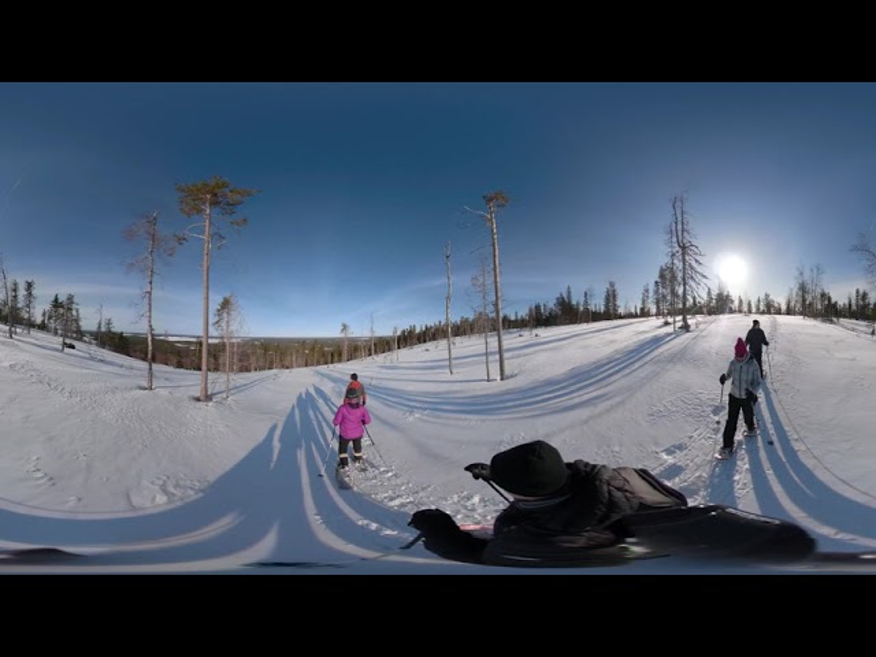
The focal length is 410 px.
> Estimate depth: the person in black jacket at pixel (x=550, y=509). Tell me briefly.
The person in black jacket at pixel (x=550, y=509) lies at roughly 1.3m from the camera.
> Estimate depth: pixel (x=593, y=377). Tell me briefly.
Pixel (x=593, y=377) lies at roughly 1.8m from the camera.
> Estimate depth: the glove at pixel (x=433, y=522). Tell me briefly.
The glove at pixel (x=433, y=522) lies at roughly 1.3m from the camera.
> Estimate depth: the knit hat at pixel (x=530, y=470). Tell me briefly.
The knit hat at pixel (x=530, y=470) lies at roughly 1.3m from the camera.
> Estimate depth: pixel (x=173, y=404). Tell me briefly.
Pixel (x=173, y=404) lies at roughly 1.6m from the camera.
